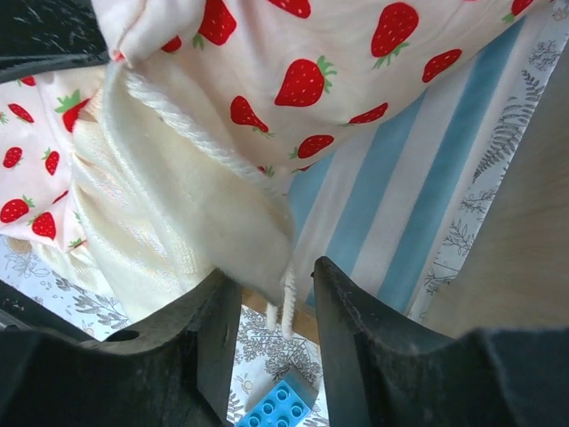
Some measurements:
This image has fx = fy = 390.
front-most of pixel (509, 116), pixel (132, 232) ... Pixel (132, 232).
farther object (pixel (456, 181) | pixel (229, 221)) ... Pixel (456, 181).
sensor-to-pixel (249, 255) distance ... 13.9 cm.
pixel (368, 345) vs pixel (213, 294) farther ... Pixel (213, 294).
